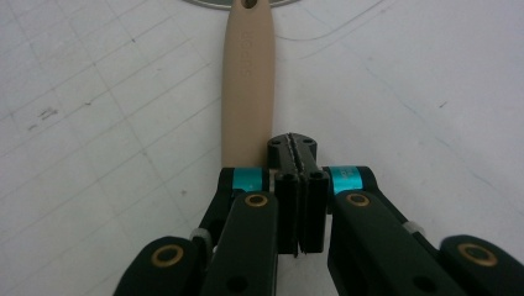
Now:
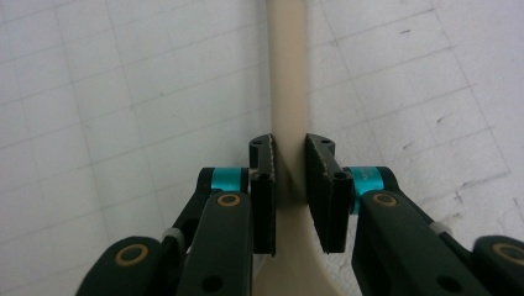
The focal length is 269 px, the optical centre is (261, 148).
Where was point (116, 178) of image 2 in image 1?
out of view
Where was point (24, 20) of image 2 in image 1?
out of view
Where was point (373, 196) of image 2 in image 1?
on the gripper
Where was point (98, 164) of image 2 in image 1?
out of view
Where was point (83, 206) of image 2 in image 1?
out of view
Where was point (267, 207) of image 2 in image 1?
on the gripper
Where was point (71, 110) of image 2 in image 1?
out of view
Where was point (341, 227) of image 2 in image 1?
on the gripper
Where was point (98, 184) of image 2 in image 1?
out of view
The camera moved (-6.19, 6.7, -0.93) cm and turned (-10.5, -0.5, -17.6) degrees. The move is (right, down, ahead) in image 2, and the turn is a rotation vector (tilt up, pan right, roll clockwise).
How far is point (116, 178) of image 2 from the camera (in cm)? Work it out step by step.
Same point in image 1: out of view, so can't triangulate
Depth: about 11.1 cm
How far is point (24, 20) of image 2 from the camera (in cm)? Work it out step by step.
Same point in image 1: out of view, so can't triangulate
Depth: about 12.4 cm
